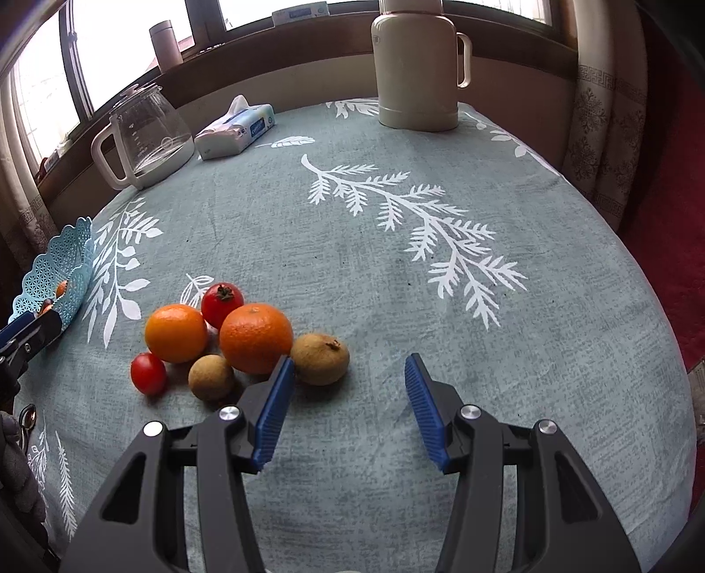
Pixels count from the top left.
Is the small brown fruit at column 321, row 359 slimmer than 6cm?
A: No
B: Yes
Answer: B: Yes
Without touching the camera, which way should the small red tomato at column 221, row 299 be moved sideways so that it's centred horizontally in the frame?
A: left
B: right
Answer: B: right
